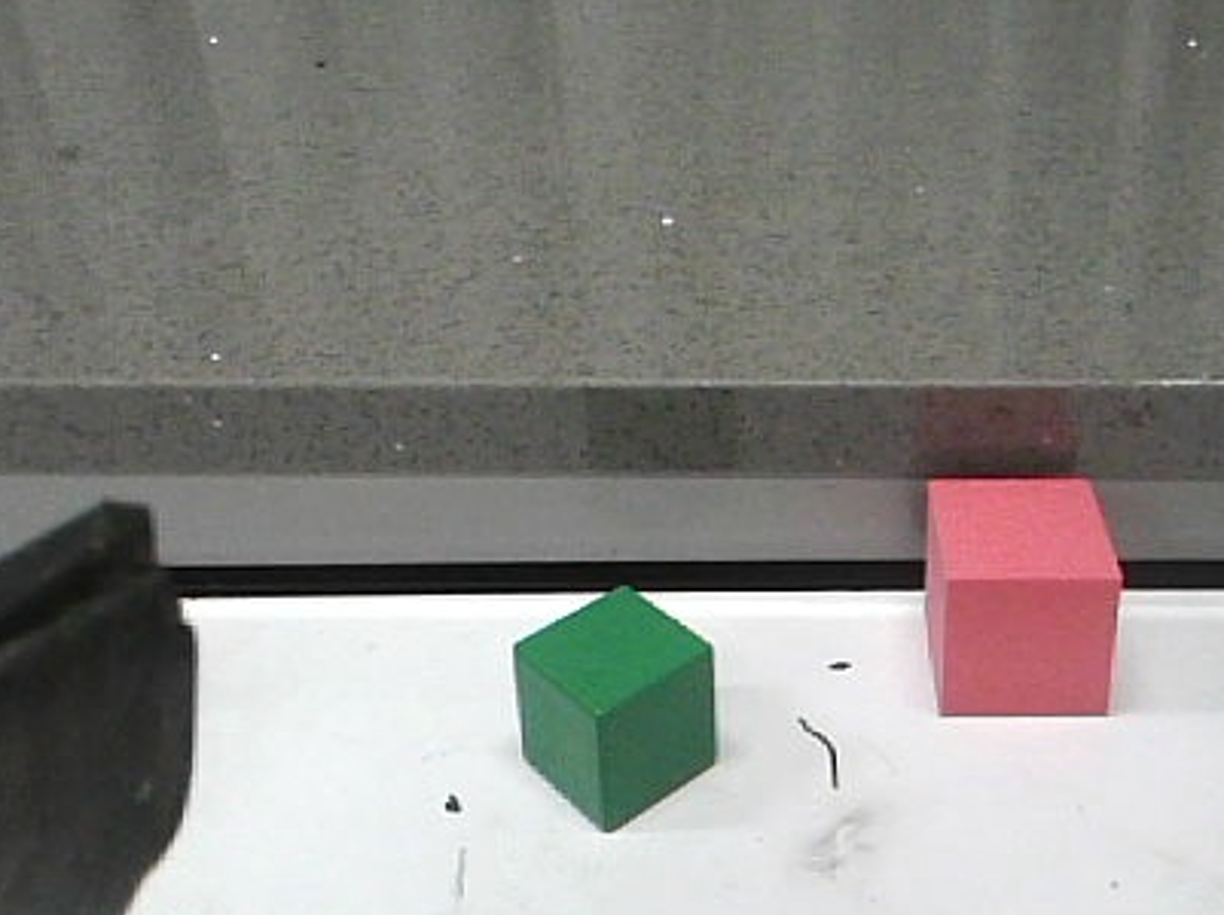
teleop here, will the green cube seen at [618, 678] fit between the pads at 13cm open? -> Yes.
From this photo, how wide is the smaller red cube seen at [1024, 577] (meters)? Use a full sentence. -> The smaller red cube seen at [1024, 577] has a width of 0.064m.
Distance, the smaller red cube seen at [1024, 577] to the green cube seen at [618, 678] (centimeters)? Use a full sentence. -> The green cube seen at [618, 678] lies at a distance from the smaller red cube seen at [1024, 577] of about 13.8cm.
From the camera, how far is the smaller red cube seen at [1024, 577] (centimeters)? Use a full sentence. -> The depth of the smaller red cube seen at [1024, 577] is 49.9cm.
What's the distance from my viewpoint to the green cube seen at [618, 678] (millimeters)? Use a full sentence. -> Relative to the camera, the green cube seen at [618, 678] sits at a depth of 474mm.
